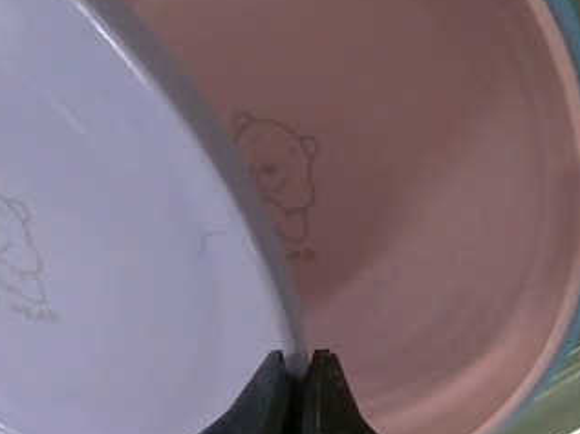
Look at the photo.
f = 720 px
### Need the closer of the point at (x=258, y=262) and the point at (x=147, y=6) to the camera. Reply in plain English.
Out of the point at (x=258, y=262) and the point at (x=147, y=6), closest to the camera is the point at (x=258, y=262).

### what is distance of the point at (x=518, y=101) to the camera
Reply in plain English.
The z-distance from the camera to the point at (x=518, y=101) is 19.8 cm.

### I want to know how far the point at (x=183, y=398) is from the camera. Reply in plain English.
In this image, the depth of the point at (x=183, y=398) is roughly 17.2 cm.

